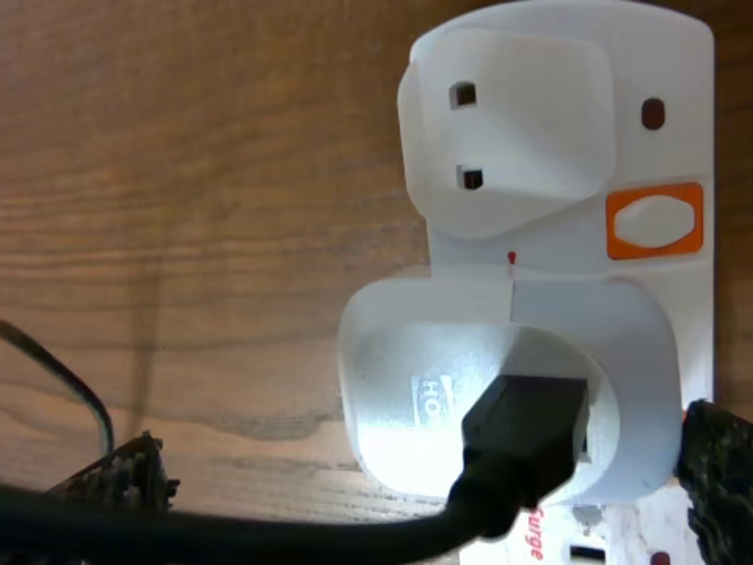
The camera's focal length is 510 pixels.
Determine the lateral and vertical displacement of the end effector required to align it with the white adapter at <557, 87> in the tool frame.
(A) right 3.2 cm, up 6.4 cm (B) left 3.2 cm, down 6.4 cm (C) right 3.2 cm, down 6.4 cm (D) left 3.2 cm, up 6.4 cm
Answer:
A
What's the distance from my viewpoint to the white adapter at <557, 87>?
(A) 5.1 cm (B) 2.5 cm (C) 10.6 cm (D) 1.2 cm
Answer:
C
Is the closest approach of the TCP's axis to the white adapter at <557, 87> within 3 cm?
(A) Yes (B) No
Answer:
B
